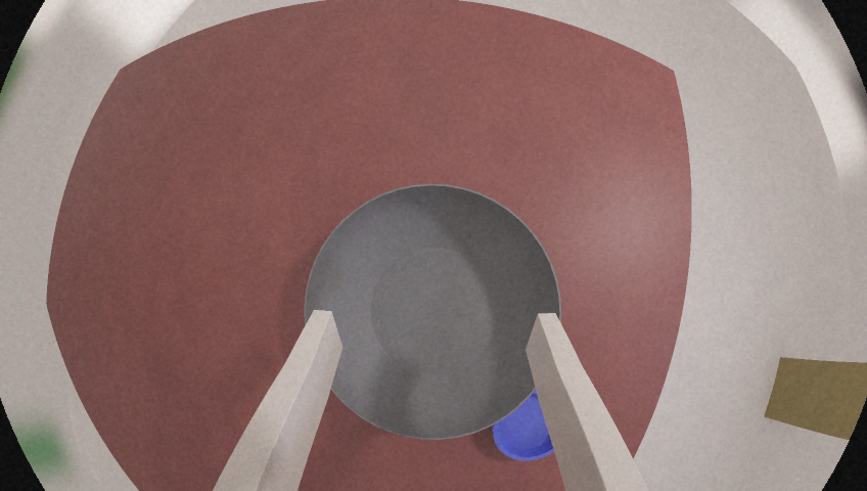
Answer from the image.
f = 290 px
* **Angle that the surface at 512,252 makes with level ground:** 44°
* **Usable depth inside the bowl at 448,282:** 3.8 cm
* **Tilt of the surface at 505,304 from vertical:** 64°
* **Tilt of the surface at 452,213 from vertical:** 44°
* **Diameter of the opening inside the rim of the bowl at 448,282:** 14.7 cm
